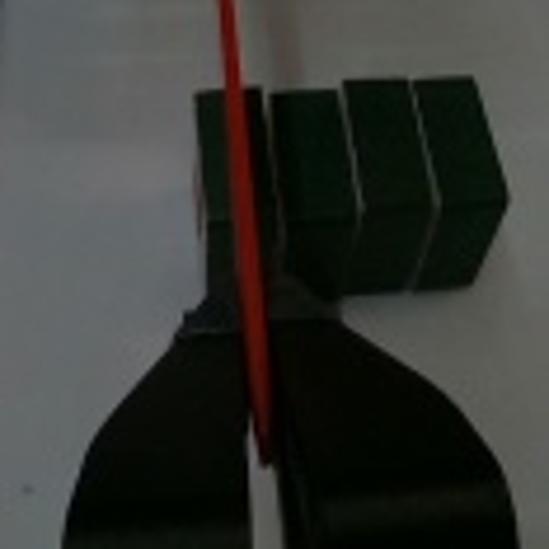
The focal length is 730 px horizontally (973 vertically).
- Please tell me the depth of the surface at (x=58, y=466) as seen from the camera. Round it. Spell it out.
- twenty centimetres
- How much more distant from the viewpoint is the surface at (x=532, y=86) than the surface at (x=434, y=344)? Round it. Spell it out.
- four centimetres
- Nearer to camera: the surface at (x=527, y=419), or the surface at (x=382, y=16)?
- the surface at (x=527, y=419)
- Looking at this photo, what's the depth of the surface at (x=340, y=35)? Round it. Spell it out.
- twenty-eight centimetres
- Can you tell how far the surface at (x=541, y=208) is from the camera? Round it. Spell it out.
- twenty-five centimetres
